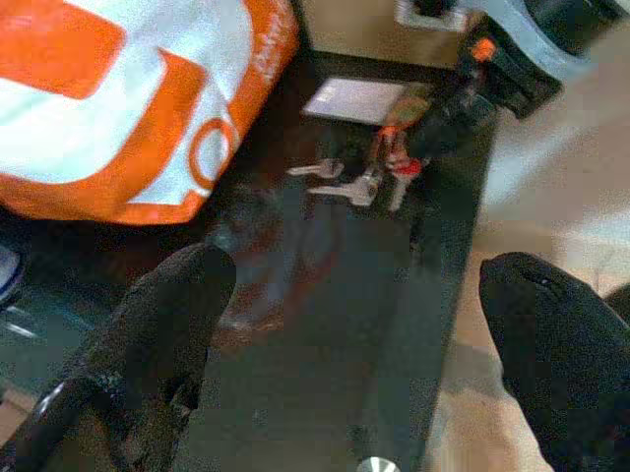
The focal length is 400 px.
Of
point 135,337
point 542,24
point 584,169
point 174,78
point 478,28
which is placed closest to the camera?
point 135,337

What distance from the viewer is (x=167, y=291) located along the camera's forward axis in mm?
73

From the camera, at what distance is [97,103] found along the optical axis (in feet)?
0.77

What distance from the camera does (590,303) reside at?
0.07 meters

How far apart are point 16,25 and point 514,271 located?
24.8 cm

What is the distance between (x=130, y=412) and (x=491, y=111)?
24.1 centimetres

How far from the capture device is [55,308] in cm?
31.3

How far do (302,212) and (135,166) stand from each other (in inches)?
4.73

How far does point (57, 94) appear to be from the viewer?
0.722 feet

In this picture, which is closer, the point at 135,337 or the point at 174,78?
the point at 135,337

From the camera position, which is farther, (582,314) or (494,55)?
(494,55)

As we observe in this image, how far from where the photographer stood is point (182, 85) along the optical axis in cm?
27.1

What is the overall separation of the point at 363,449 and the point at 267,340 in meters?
0.09

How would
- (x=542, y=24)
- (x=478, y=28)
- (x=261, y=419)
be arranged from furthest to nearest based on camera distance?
(x=261, y=419) → (x=478, y=28) → (x=542, y=24)

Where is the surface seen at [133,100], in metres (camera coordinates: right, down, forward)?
(-0.113, -0.084, 0.247)

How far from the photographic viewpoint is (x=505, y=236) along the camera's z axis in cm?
83.7

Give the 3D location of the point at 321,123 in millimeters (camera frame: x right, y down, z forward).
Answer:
(4, -100, 355)

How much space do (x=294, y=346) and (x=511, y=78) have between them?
0.649 feet

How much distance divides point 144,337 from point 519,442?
2.472 ft

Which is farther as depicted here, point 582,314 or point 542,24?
point 542,24

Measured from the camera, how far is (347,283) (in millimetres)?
269

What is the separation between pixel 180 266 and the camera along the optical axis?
0.265ft

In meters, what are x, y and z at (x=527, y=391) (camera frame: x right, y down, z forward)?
(0.041, 0.030, 0.078)
